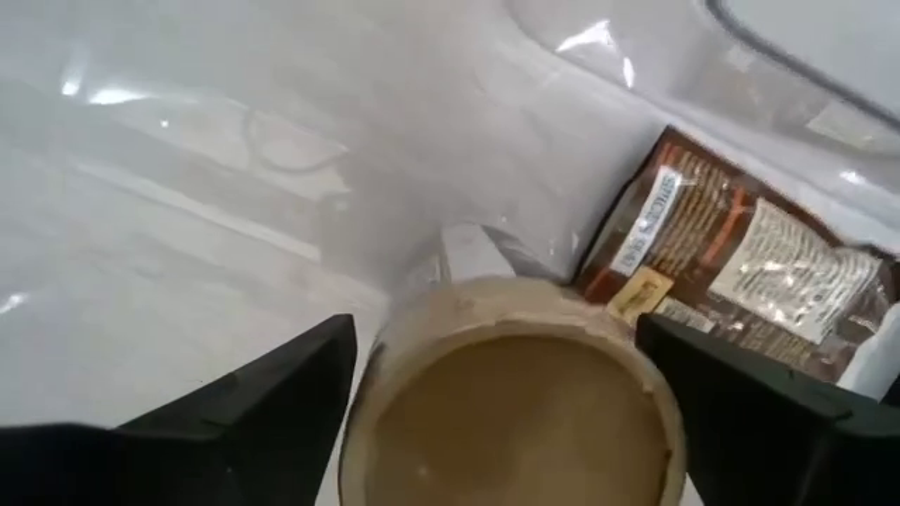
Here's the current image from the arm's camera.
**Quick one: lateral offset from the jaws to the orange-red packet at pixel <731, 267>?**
10.0 centimetres to the right

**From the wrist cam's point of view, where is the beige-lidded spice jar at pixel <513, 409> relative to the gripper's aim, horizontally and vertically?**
0.3 centimetres to the right; 1.1 centimetres down

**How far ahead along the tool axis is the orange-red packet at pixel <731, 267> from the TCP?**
7.3 centimetres

